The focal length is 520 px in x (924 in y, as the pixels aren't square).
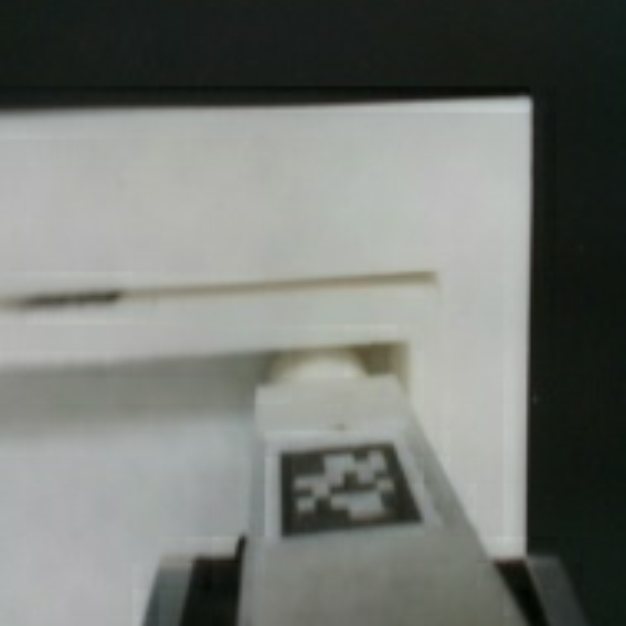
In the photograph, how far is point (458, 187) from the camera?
0.110 metres

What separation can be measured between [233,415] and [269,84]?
0.050m

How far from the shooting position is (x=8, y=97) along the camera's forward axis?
5.23 inches

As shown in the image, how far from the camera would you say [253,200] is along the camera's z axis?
0.357 ft

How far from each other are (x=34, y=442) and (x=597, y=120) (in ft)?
0.517

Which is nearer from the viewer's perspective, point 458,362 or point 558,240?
point 458,362

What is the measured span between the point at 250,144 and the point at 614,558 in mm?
125

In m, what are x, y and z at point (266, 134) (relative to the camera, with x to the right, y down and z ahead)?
(-0.009, -0.021, 0.107)

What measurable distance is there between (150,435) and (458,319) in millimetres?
83

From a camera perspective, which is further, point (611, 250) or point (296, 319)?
point (611, 250)

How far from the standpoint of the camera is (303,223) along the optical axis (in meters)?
0.110

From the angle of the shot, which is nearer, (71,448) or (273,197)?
(273,197)

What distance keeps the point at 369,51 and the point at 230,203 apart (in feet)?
0.159

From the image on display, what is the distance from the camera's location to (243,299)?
0.111 meters

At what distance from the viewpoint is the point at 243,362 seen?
14.1 cm

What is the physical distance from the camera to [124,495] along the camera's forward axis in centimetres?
14.3

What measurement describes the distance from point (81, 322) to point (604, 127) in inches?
5.23

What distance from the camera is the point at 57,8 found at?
5.17 inches

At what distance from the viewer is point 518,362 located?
0.113m

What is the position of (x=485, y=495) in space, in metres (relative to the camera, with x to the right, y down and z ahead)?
(0.038, 0.023, 0.116)

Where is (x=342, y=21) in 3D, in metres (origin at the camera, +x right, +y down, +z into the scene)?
(0.008, -0.042, 0.134)
